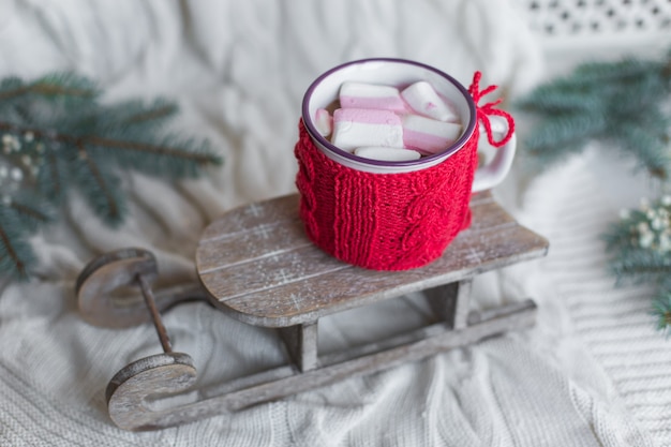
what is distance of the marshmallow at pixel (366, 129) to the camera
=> around 56.2 cm
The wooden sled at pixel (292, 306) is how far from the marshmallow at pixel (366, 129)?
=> around 9.3 cm
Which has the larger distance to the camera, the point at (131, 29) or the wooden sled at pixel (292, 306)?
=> the point at (131, 29)
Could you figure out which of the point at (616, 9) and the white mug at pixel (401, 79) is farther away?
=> the point at (616, 9)
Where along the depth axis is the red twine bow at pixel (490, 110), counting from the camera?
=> around 58.1 cm
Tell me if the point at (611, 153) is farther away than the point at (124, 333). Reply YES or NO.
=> YES
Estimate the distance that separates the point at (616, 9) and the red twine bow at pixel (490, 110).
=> around 27.7 cm
